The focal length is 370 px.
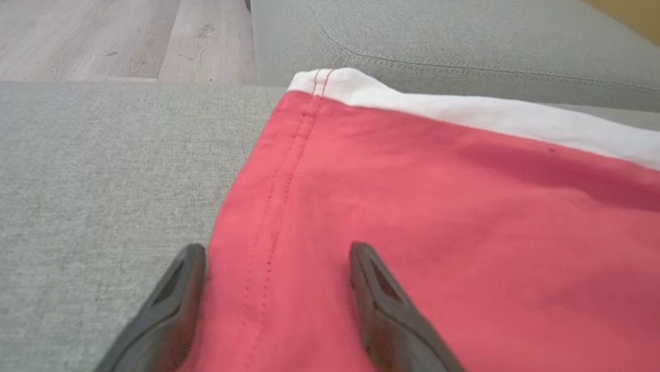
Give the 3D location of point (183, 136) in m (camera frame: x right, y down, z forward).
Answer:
(-0.061, -0.021, 0.150)

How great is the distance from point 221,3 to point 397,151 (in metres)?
1.589

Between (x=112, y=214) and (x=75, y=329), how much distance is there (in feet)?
0.134

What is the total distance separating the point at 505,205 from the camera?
14.5 centimetres

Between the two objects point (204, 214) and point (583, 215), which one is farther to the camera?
point (583, 215)

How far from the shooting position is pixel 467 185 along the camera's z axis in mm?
155

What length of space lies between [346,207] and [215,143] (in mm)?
61

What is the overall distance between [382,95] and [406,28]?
11.15 inches

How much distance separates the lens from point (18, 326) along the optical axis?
0.073 meters

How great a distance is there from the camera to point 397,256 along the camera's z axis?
12.0 cm

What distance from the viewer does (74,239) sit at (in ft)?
0.315

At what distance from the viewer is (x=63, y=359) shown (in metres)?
0.070

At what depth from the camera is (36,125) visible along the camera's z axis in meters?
0.138

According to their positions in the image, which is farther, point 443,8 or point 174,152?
point 443,8

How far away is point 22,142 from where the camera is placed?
12.8 cm

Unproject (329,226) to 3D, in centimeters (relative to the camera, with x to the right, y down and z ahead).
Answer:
(0.0, 1.4, 12.2)

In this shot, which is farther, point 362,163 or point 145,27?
point 145,27
